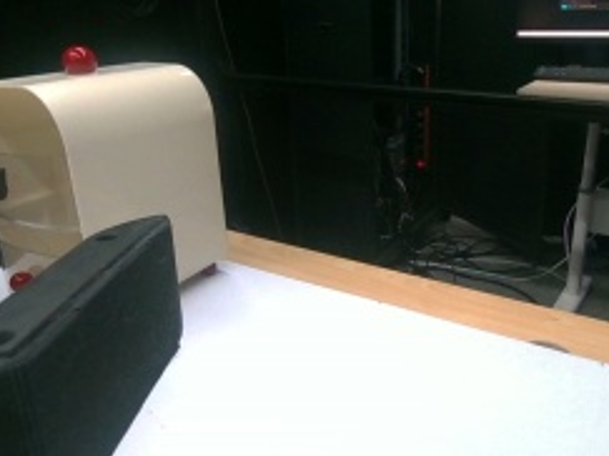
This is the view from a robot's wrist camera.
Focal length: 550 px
How far is pixel (11,199) from me, looking through this camera? Use a full sentence.
The camera sees pixel (11,199) at a depth of 0.46 m.
pixel (43,58) vs pixel (414,422), which is further away
Use a full sentence.
Ranking pixel (43,58) and pixel (414,422) by depth, the farther comes out as pixel (43,58).
How much distance separates the camera from pixel (38,46)? Use a full sentence.
The depth of pixel (38,46) is 1.35 m.
Estimate the camera's range to pixel (389,41). Use a full sentence.
The camera sees pixel (389,41) at a depth of 2.13 m.
how far is it pixel (414,422) to pixel (389,41)
Use a full sentence.
The distance of pixel (414,422) from pixel (389,41) is about 1.98 m.
Going by depth from the camera, is pixel (419,414) the nearer one relative to pixel (462,139)?
yes
